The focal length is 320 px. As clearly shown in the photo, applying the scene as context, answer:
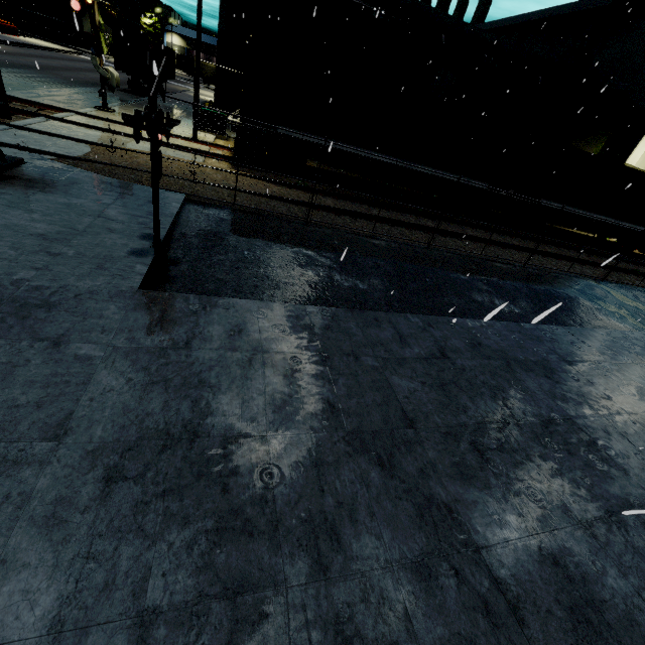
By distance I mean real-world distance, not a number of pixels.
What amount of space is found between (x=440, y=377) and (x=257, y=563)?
3.42 m

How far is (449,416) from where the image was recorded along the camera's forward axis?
13.6 feet

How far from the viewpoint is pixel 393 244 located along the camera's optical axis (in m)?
10.0

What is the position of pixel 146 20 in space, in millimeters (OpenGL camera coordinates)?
(-36263, 62240, -66500)

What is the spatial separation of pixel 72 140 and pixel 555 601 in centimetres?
1418

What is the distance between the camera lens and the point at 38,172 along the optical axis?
7152mm

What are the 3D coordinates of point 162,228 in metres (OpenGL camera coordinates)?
(-3.21, 1.89, -6.48)

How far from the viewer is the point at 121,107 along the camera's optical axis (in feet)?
55.2

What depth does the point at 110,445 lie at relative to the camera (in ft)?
9.07

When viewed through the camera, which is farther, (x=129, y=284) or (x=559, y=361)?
(x=559, y=361)

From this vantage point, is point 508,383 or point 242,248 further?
point 242,248

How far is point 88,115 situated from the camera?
42.2 feet

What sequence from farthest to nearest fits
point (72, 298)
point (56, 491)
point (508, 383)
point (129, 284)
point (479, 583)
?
point (508, 383) → point (129, 284) → point (72, 298) → point (479, 583) → point (56, 491)

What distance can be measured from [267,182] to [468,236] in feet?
25.0

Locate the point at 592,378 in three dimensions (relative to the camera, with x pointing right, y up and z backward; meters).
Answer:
(4.95, -1.03, -5.93)

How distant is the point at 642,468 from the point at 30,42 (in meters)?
59.0

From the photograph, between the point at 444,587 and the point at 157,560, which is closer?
the point at 157,560

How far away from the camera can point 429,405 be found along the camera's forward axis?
4.21 m

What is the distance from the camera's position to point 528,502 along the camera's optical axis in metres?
3.38

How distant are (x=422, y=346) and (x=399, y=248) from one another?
207 inches

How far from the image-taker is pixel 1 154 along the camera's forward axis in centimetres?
682

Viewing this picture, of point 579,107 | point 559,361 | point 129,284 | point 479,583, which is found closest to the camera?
point 479,583

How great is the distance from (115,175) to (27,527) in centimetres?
850
